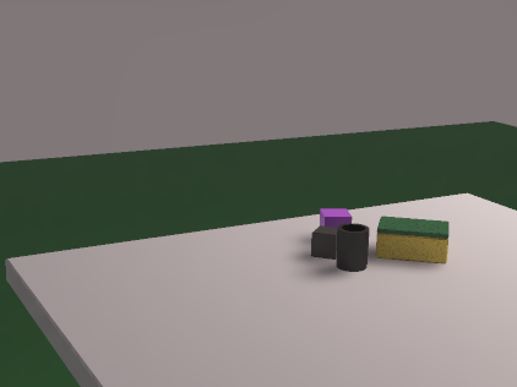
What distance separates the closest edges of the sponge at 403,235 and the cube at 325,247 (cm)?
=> 4.5 cm
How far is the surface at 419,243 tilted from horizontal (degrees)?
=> 89°
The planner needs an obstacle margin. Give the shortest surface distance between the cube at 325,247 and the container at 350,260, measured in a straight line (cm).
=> 0.9 cm
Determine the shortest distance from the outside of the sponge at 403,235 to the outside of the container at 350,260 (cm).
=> 2.7 cm
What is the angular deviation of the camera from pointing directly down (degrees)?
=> 75°
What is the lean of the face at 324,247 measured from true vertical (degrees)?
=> 0°
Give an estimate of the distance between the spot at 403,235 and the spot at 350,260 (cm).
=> 8.6 cm
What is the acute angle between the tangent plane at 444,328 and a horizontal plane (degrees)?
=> 0°
